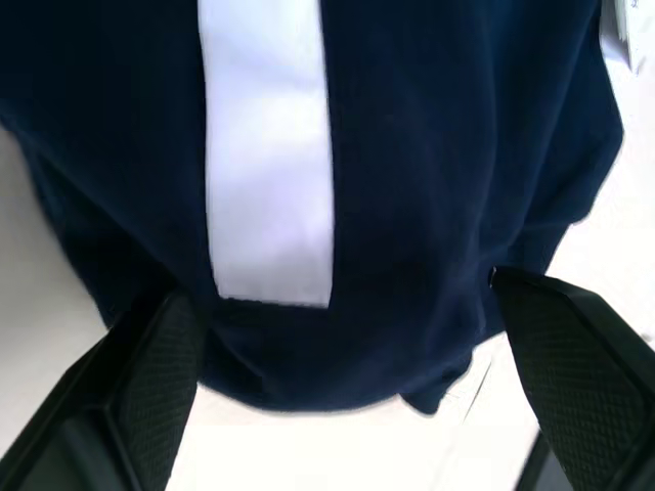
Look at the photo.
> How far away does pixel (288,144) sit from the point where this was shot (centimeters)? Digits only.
8.0
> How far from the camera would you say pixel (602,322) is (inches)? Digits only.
2.6
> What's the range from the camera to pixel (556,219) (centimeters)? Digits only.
14.6
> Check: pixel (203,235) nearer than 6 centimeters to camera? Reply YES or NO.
NO
